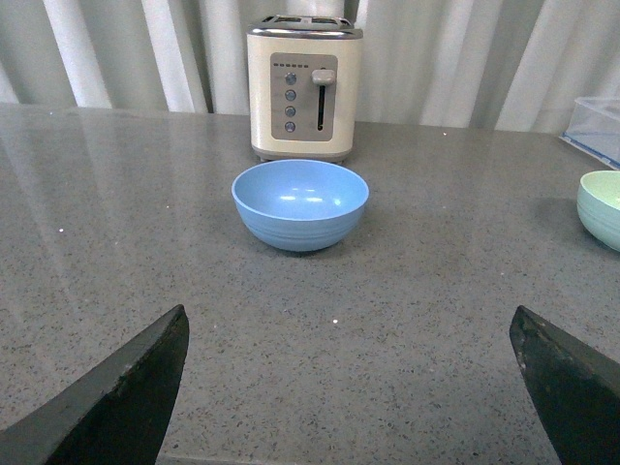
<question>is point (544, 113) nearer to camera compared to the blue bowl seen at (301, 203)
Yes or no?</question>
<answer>no</answer>
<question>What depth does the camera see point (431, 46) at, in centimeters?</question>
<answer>I'd estimate 70.3 cm.</answer>
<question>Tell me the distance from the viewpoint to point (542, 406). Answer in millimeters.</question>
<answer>Roughly 88 mm.</answer>
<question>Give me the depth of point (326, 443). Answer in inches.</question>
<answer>The camera is 8.9 in from point (326, 443).</answer>
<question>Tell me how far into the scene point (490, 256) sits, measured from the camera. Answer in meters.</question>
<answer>Roughly 0.393 m.</answer>
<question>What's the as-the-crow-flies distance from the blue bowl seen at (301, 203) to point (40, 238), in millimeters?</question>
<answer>About 274 mm.</answer>
